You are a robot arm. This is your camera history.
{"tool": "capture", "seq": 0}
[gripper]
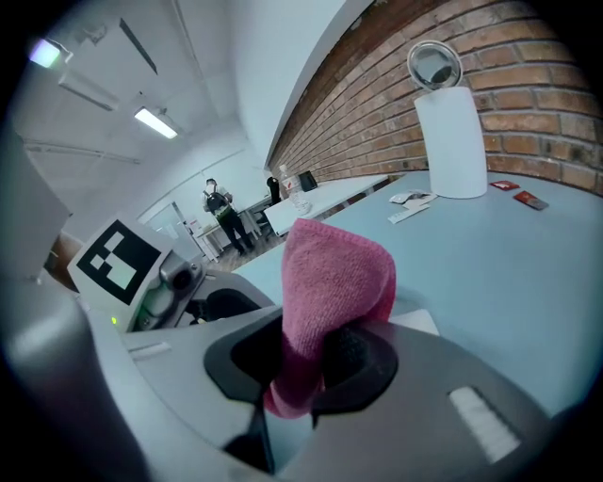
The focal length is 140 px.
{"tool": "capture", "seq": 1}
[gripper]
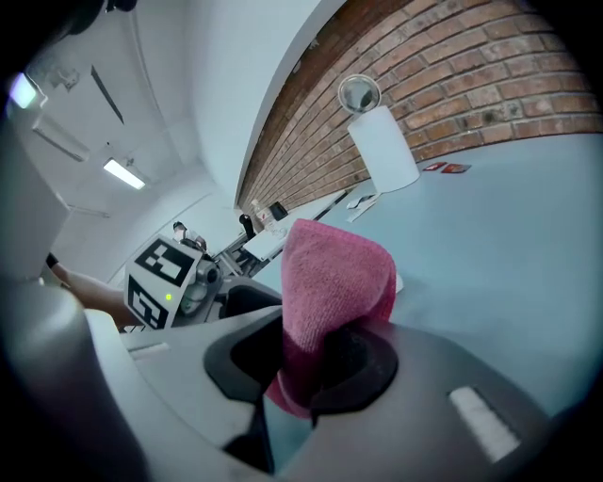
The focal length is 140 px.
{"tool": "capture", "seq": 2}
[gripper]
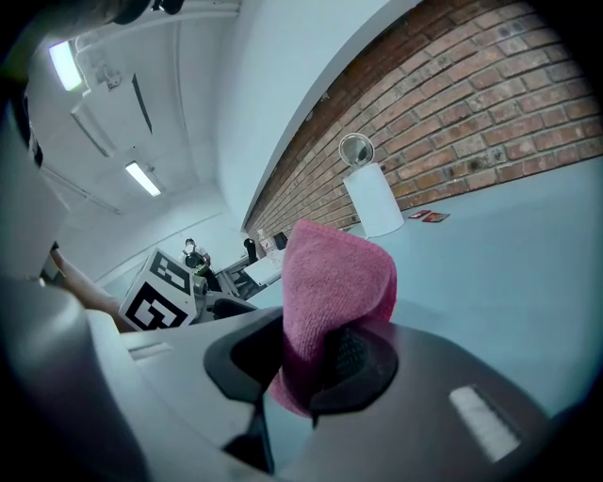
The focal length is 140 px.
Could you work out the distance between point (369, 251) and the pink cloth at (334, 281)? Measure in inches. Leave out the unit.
1.2
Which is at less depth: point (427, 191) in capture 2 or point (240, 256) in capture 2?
point (427, 191) in capture 2
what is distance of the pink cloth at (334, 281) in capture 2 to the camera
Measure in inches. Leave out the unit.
3.1
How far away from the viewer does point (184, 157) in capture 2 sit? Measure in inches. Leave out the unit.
84.2
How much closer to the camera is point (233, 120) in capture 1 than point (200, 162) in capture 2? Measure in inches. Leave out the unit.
64.8
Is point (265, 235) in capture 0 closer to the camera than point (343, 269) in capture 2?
No.
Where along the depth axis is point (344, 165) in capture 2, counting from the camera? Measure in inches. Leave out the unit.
27.1
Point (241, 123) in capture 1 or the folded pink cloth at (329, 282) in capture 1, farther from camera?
point (241, 123) in capture 1
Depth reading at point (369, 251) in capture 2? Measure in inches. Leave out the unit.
3.4
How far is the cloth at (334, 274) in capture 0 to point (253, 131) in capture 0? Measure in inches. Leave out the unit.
113.2
